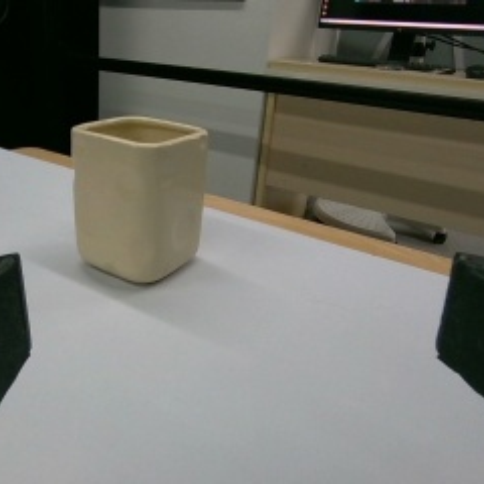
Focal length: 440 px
- Estimate the real-world distance between the cream square cup at (138, 198) and the wooden desk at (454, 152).
- 125.3 cm.
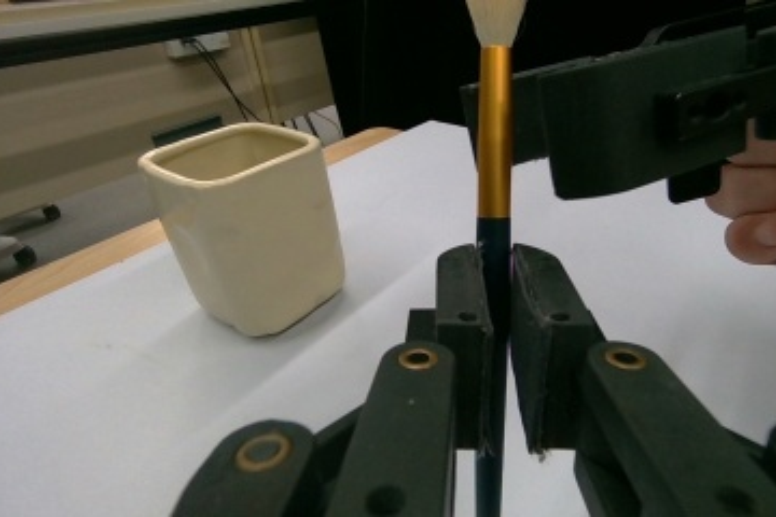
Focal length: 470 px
- Estimate the real-world distance between the makeup brush at (494, 141) and the square cream cup at (248, 225).
- 19.0 cm.
